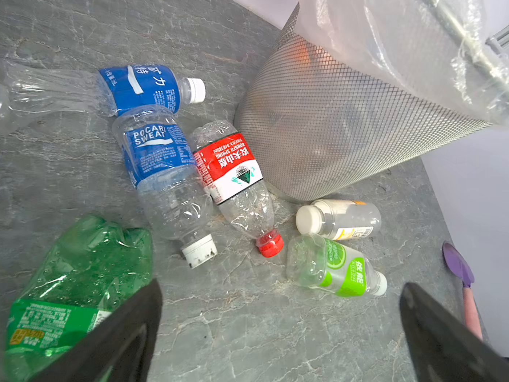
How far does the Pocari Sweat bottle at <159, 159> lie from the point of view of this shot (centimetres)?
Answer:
24.1
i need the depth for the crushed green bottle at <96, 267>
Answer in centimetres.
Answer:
20.1
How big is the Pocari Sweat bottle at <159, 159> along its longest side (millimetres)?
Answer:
160
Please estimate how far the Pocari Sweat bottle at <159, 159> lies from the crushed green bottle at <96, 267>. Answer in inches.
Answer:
3.8
